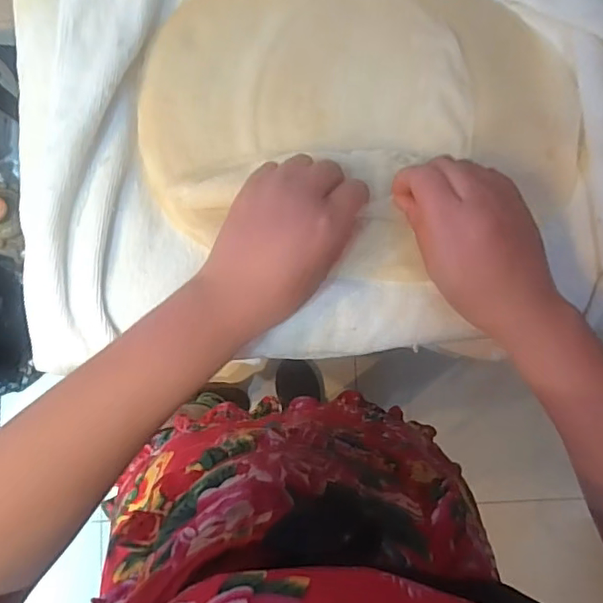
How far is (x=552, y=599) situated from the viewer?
121.3 cm

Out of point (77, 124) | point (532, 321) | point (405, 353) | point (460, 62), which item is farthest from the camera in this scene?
point (405, 353)

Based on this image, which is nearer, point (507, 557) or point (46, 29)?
point (46, 29)

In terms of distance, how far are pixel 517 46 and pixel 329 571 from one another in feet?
1.290

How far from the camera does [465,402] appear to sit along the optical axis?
1.273m

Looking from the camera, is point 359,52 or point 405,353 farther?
point 405,353

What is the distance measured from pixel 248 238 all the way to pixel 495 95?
0.231 metres

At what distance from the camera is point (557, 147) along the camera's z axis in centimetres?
39.6

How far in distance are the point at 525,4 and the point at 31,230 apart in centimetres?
41.2

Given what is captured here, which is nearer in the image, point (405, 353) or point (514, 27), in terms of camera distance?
point (514, 27)

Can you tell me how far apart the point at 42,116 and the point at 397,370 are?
1.050 meters

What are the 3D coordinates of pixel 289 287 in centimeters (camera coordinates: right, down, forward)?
(-0.7, -0.9, 31.6)

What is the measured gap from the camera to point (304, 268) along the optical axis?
0.316 m

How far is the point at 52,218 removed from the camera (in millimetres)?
361

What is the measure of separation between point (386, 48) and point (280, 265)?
0.211 m

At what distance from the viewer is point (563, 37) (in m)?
0.398

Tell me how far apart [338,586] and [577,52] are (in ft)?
1.329

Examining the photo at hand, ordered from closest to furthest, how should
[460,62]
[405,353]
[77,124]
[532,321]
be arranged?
[532,321]
[77,124]
[460,62]
[405,353]

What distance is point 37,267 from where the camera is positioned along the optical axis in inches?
14.46

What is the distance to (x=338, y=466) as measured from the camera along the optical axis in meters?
0.443

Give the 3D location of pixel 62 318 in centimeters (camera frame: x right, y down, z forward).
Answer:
(-17.0, 1.2, 38.2)

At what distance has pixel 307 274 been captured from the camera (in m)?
0.320

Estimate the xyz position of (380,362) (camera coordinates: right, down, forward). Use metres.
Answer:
(0.193, 0.148, 1.287)
